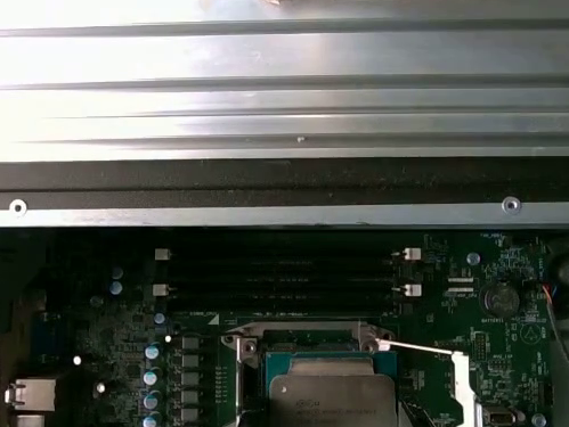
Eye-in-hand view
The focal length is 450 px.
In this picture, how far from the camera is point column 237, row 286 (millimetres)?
270 millimetres
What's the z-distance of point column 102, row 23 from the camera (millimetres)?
326 millimetres
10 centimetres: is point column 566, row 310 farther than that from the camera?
yes
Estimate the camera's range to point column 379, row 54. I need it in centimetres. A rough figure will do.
31 centimetres
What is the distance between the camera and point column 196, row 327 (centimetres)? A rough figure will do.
27 centimetres
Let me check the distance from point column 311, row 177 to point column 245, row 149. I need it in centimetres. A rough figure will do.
19 centimetres
